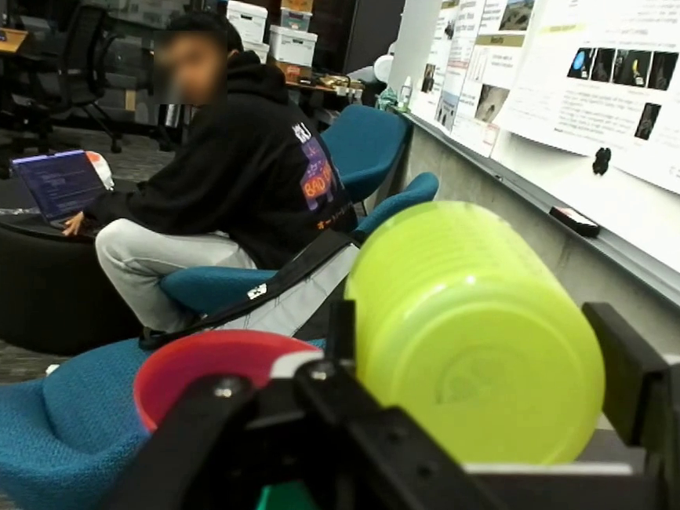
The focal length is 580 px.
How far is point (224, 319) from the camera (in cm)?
110.7
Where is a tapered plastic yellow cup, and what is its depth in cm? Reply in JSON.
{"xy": [476, 339], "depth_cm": 13.9}
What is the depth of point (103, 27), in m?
3.937
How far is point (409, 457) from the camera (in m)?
0.087
